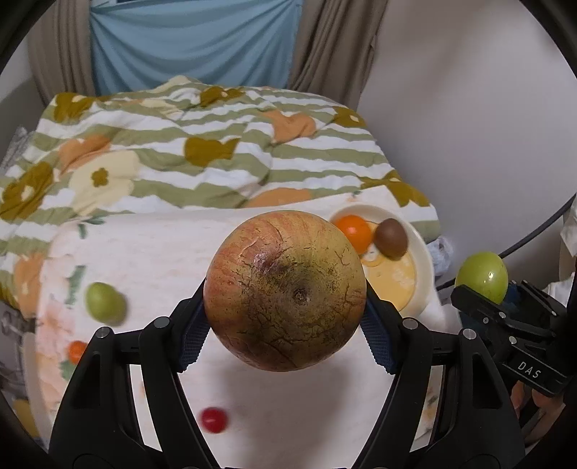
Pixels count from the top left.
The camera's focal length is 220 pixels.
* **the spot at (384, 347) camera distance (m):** 0.07
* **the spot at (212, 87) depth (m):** 0.95
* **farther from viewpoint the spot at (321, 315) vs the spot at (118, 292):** spot at (118, 292)
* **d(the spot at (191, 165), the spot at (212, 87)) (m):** 0.62
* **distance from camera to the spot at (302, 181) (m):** 0.66
